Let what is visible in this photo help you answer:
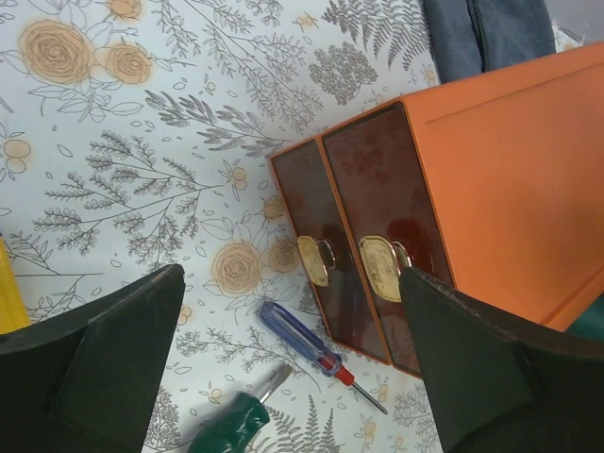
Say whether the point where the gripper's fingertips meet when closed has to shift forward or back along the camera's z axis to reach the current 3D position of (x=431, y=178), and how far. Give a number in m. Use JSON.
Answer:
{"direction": "forward", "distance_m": 0.021}

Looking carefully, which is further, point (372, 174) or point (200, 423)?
point (200, 423)

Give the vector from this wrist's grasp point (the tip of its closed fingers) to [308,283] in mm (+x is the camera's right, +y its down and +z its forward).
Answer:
(13, 27, 159)

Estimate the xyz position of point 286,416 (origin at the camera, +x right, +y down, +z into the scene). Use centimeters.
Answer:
(-0.7, 15.0, 29.6)

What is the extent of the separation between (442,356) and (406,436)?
1.002ft

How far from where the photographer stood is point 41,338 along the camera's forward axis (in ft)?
0.24

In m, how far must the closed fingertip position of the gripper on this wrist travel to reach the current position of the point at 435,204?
0.08

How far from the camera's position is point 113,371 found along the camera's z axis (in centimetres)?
9.3

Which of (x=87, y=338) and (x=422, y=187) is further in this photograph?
(x=422, y=187)

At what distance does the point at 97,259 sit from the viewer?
0.769 feet

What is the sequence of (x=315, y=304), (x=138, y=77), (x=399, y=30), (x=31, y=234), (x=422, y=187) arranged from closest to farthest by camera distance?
1. (x=422, y=187)
2. (x=31, y=234)
3. (x=138, y=77)
4. (x=315, y=304)
5. (x=399, y=30)

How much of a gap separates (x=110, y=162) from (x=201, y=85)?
86 millimetres

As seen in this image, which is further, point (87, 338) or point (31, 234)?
point (31, 234)

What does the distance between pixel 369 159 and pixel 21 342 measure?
166 mm

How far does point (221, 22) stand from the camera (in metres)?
0.28

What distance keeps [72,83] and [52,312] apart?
0.468ft

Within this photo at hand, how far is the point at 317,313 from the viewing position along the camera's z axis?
0.31 meters

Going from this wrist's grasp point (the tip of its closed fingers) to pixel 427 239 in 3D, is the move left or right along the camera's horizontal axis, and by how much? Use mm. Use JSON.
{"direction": "right", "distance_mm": 67}

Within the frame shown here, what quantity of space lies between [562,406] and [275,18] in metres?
0.32

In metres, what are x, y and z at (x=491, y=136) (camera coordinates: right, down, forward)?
(0.105, -0.050, 0.196)

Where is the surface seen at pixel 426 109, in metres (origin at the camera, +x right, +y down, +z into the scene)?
(0.061, -0.056, 0.170)

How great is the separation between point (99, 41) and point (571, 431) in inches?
11.49

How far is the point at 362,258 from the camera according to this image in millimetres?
224

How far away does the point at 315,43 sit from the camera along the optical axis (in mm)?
317

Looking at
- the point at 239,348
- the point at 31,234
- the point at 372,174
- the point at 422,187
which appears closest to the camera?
the point at 422,187

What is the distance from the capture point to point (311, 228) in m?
0.27

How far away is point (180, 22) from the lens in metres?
0.26
